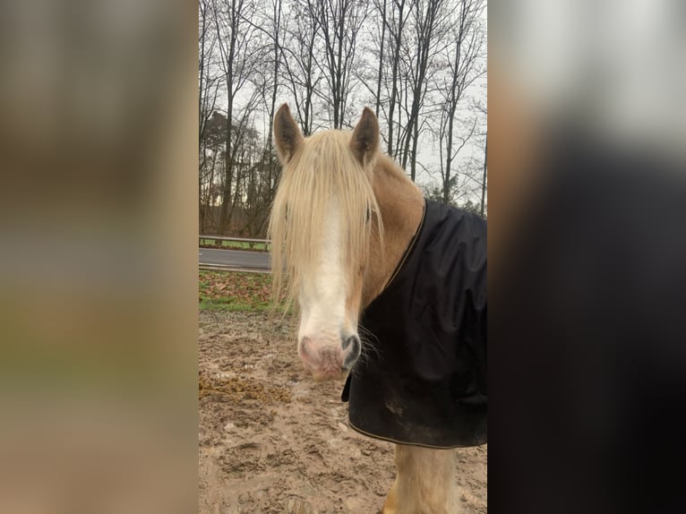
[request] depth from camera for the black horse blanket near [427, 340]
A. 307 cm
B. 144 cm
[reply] B
